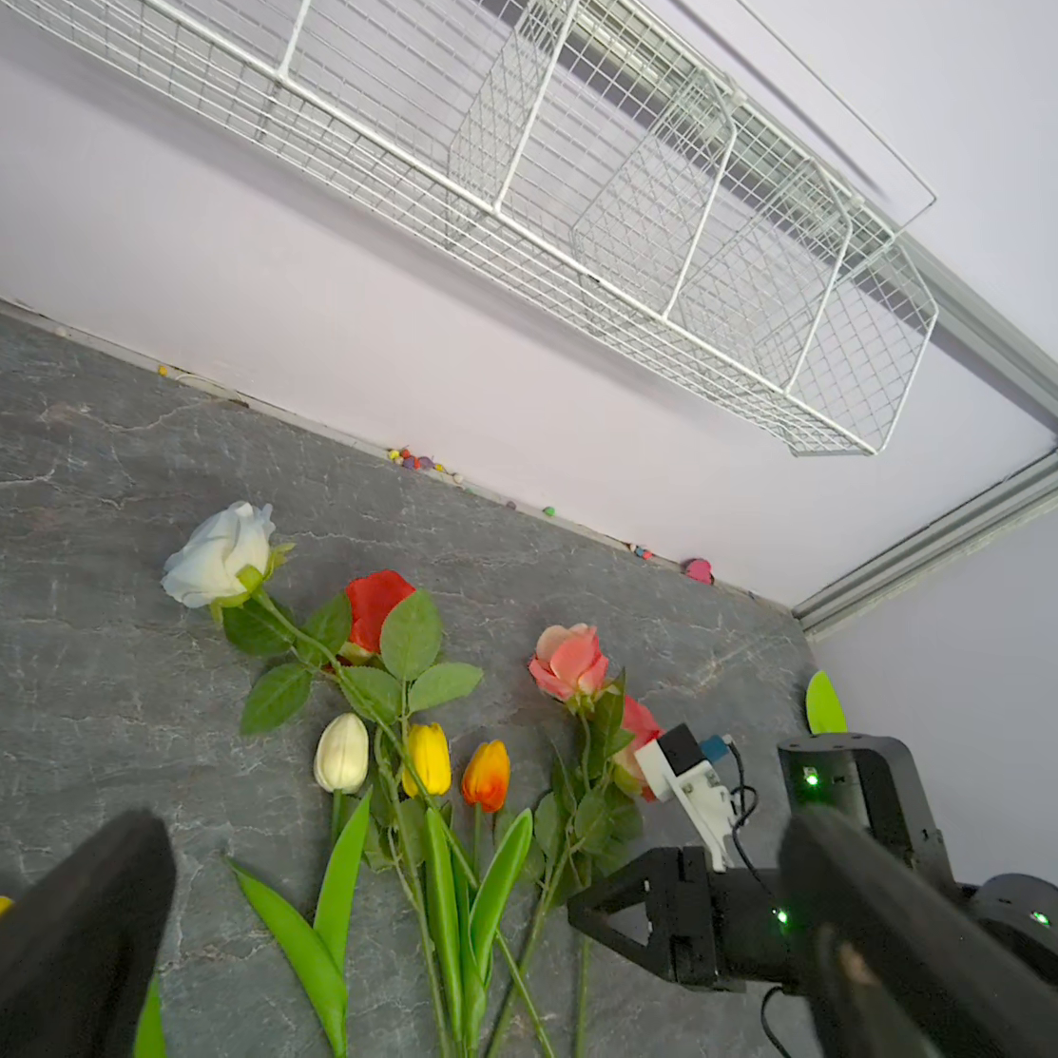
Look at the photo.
If you listed the objects in the order a Hebrew reader scans a line, which comes first, the red rose at column 376, row 592 or the pinkish-red bloom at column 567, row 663? Answer: the pinkish-red bloom
To reach the pinkish-red bloom starting at the red rose at column 376, row 592, which would be the wrong way to move in the image, left or right? Answer: left
